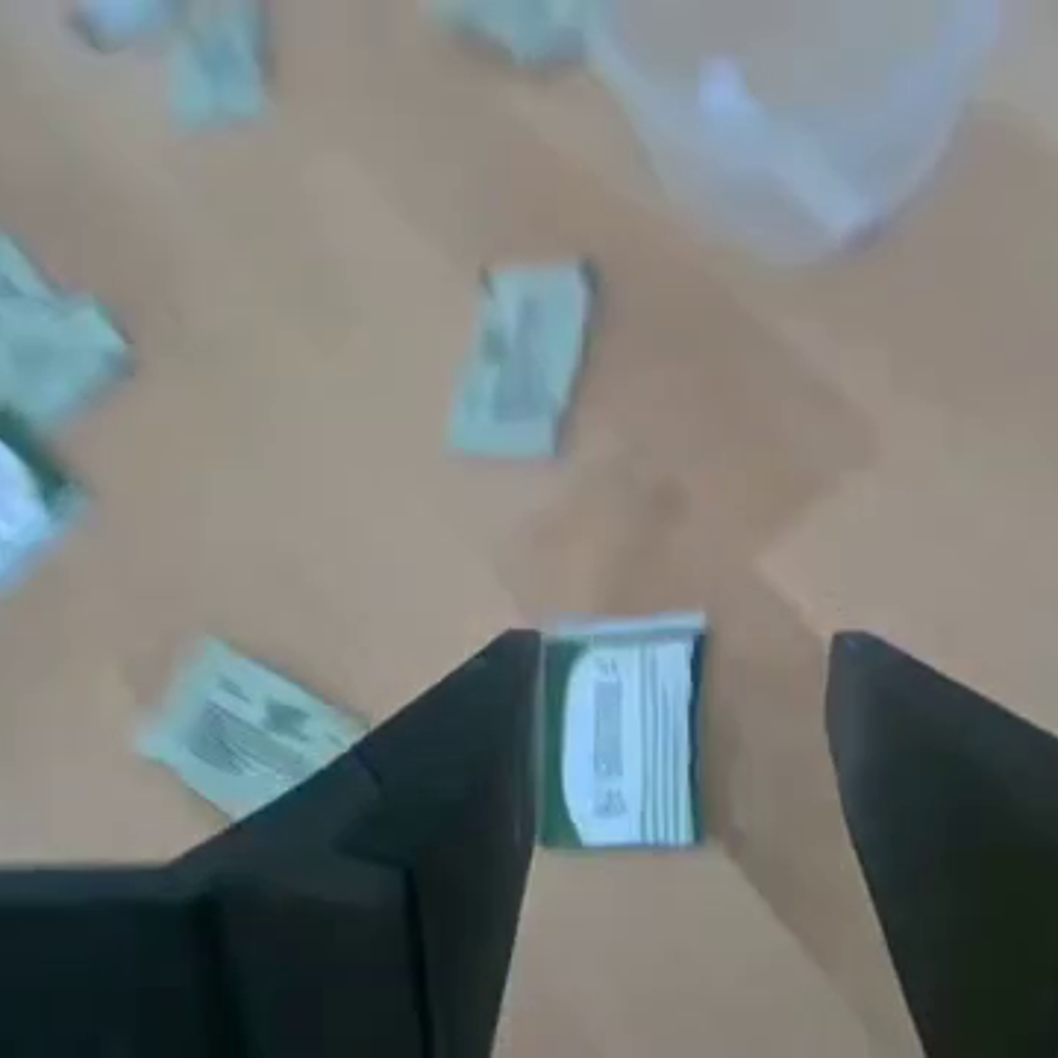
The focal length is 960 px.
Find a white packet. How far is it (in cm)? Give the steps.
Pixel: (621, 733)
Opposite edges: (619, 849), (623, 622)
Size in pixels = sqrt((623 - 619)^2 + (849 - 622)^2) = 227 px
Real size ≈ 5.0 cm
Depth = focal length * real size / size in pixels = 960 * 5.0 / 227 = 21.1 cm
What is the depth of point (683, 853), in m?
0.20
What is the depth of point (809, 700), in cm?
20.9
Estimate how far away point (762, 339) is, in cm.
24.5
